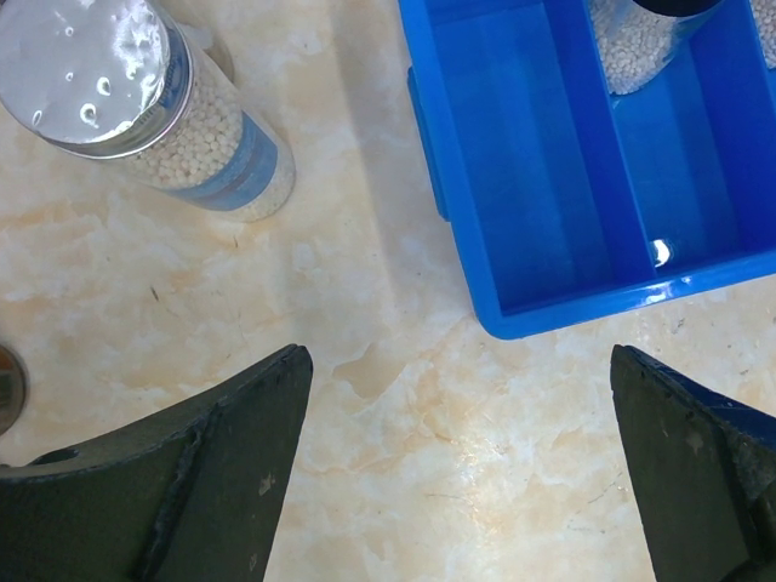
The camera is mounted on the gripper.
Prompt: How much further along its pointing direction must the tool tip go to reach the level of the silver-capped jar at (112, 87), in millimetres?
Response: 72 millimeters

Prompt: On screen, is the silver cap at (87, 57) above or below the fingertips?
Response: above

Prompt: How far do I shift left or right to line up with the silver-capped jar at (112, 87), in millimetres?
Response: left 109 millimeters

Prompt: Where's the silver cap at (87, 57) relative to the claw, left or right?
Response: left

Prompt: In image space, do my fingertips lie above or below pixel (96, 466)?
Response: above

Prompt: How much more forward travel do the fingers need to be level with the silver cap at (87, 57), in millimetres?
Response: 78 millimeters

